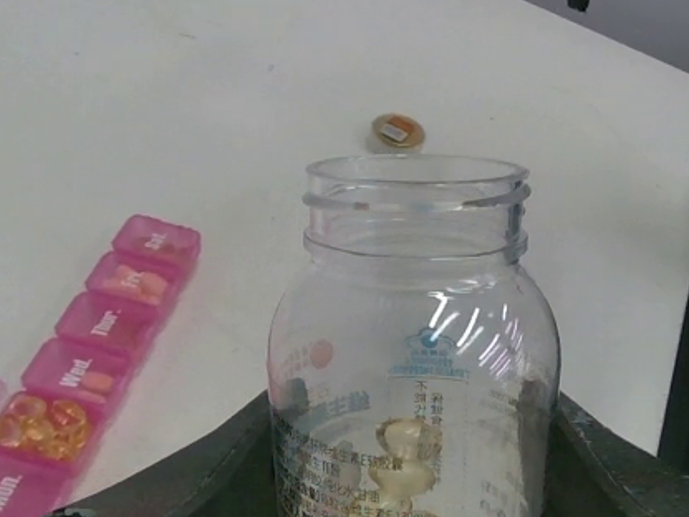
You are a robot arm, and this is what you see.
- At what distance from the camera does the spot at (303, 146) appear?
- 456 mm
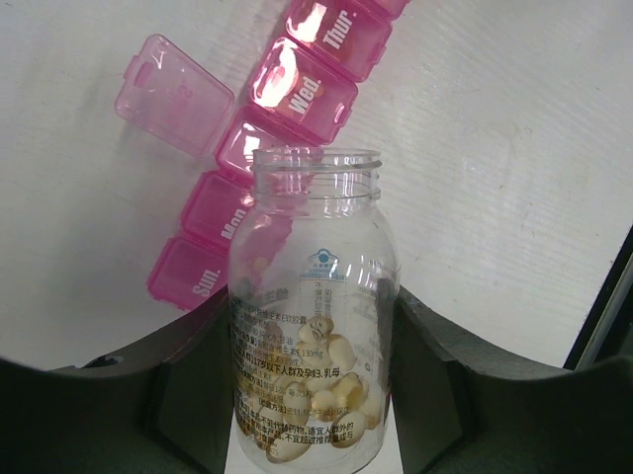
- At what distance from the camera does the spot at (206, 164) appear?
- 166 mm
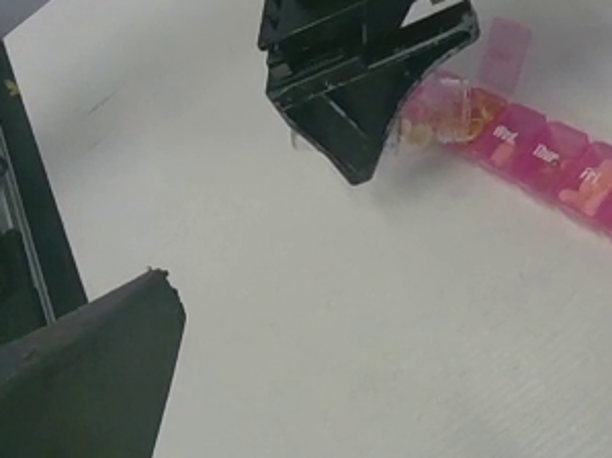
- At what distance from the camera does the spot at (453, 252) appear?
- 420 mm
